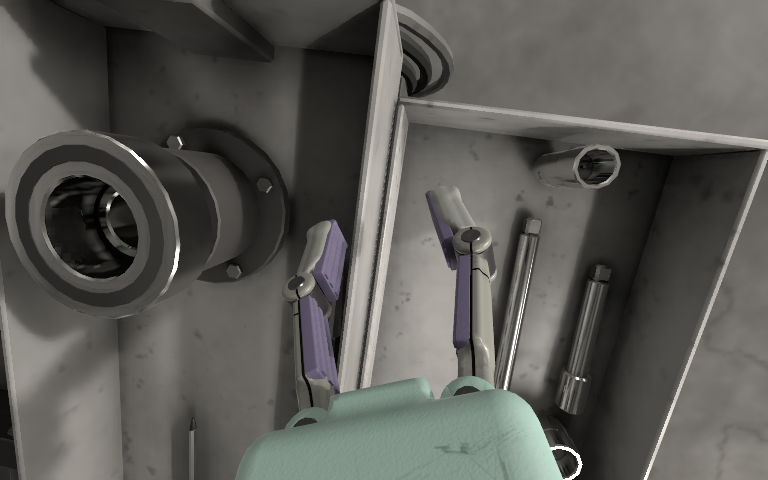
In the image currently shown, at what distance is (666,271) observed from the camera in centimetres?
24.1

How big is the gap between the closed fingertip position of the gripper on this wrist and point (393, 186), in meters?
0.095

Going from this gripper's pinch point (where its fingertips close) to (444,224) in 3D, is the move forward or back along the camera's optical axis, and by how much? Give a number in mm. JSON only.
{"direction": "back", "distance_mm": 18}

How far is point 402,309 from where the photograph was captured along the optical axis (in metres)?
0.304

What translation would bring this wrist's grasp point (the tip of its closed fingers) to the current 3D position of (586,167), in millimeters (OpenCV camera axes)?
(136, -48, 87)

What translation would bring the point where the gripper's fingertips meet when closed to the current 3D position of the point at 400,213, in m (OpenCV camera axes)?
(0.014, -0.023, 0.157)

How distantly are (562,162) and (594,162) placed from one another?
23mm

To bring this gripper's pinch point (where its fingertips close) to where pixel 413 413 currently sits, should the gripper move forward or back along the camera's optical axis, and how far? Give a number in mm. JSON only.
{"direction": "back", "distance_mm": 75}

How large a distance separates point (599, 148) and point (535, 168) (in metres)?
0.069

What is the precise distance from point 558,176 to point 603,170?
2.5 cm

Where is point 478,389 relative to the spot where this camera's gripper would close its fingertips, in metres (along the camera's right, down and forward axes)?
(0.018, 0.030, -0.067)

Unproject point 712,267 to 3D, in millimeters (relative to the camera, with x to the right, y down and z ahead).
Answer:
(210, 18, 205)

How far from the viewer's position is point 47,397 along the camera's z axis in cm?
22.9

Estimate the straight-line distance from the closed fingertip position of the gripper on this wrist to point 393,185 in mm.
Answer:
94

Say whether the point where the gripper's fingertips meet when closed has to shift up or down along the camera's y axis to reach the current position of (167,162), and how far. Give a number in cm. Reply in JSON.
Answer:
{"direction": "up", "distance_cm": 3.7}

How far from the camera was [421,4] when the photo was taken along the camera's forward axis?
2.878 feet

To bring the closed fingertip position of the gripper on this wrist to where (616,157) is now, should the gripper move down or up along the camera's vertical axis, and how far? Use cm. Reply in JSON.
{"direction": "up", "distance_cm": 4.8}

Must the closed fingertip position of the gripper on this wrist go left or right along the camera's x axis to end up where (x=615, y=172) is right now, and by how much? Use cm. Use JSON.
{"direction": "right", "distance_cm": 13.7}

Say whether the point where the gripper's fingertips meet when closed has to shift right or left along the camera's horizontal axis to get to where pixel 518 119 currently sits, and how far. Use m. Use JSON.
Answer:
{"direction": "right", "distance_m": 0.083}

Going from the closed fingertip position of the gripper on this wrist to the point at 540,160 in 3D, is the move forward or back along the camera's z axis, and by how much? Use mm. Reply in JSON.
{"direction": "forward", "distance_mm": 125}
